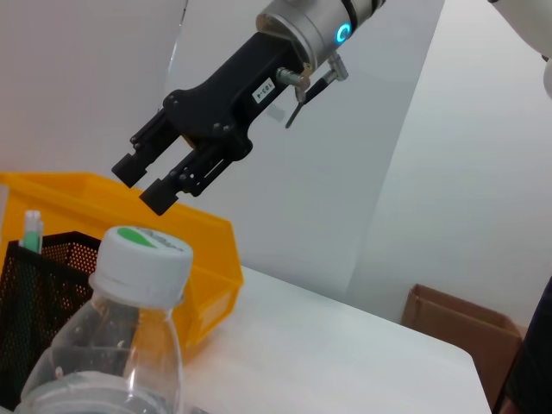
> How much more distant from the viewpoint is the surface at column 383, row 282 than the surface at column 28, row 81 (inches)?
82.1 inches
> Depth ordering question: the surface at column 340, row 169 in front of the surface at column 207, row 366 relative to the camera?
no
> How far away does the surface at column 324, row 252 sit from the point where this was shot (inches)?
34.1 inches
